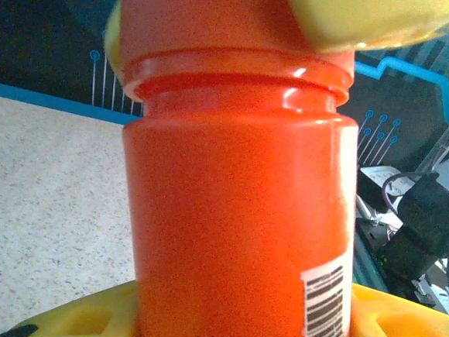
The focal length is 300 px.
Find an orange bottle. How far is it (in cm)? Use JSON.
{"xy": [240, 150], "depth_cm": 4.8}
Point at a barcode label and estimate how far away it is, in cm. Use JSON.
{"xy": [327, 283], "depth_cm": 5.7}
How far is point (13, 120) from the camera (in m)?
0.461
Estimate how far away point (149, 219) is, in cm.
5.5
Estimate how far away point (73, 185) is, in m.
0.390
